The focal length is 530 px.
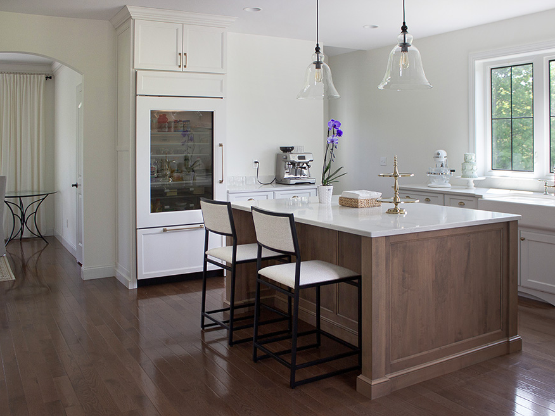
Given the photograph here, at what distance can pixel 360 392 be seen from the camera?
267 centimetres

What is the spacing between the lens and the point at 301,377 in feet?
9.44

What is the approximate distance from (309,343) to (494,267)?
123cm

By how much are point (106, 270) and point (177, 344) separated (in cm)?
218

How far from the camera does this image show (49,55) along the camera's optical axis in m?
4.85

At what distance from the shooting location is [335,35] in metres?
5.56

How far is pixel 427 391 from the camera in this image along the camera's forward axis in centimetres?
267

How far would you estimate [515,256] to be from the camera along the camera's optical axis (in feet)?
10.2

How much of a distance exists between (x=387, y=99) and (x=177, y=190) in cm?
279

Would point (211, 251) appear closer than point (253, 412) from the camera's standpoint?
No

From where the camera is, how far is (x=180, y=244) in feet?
16.5

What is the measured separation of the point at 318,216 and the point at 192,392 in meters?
1.17

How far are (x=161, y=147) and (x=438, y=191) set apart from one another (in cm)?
265

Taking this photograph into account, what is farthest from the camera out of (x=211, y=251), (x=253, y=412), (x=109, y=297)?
(x=109, y=297)

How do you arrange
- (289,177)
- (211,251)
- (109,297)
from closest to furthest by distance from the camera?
(211,251), (109,297), (289,177)

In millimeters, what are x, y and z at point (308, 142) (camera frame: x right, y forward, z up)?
(360, 6013, 755)

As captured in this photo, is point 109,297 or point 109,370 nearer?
point 109,370

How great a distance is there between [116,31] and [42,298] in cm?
256

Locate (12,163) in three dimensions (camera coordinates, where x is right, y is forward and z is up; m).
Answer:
(-3.74, 7.50, 0.63)

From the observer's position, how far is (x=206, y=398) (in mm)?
2632

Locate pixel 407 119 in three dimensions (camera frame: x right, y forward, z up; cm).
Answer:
(149, 597, 101)

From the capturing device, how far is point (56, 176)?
7665 mm

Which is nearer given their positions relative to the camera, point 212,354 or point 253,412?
point 253,412
